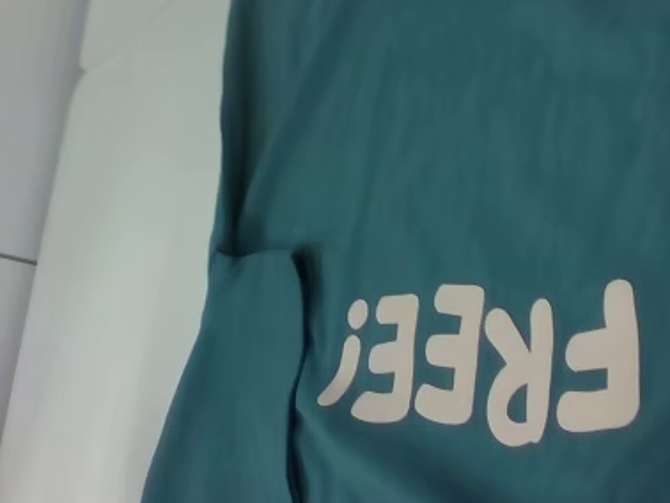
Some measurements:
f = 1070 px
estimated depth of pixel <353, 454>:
458 millimetres
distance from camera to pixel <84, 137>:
926 millimetres
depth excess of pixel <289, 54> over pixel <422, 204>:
143 millimetres
